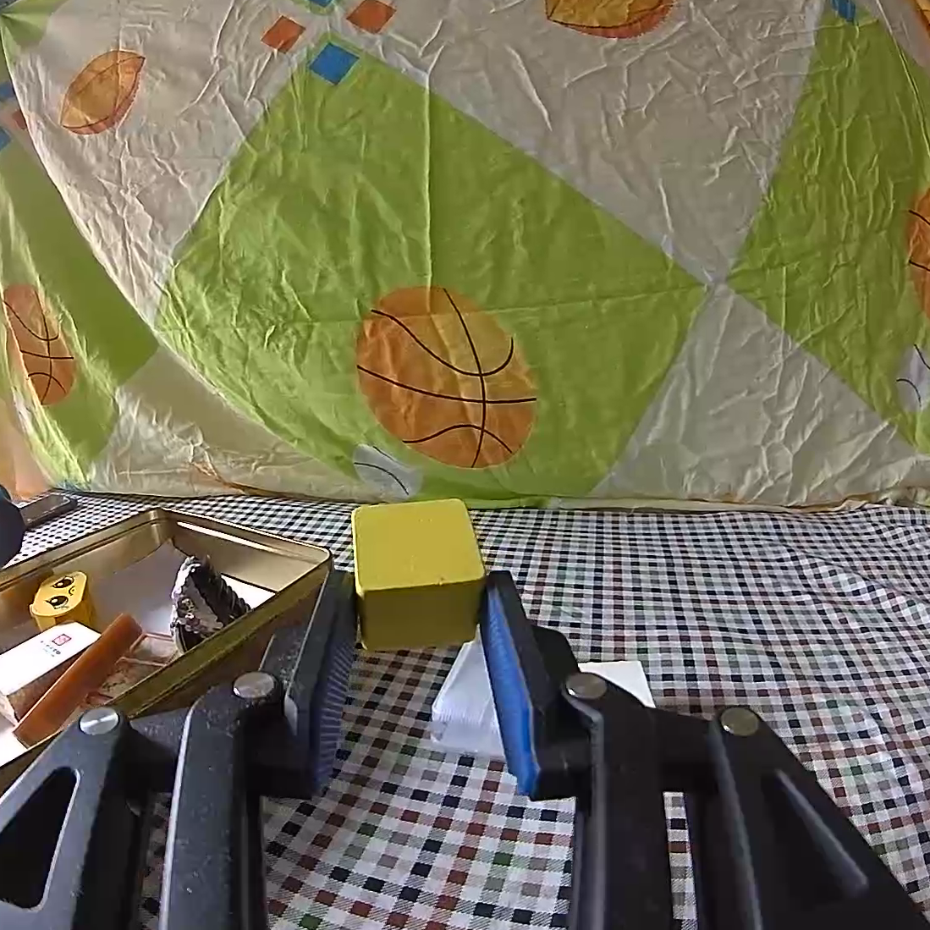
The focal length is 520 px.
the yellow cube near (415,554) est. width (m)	0.03
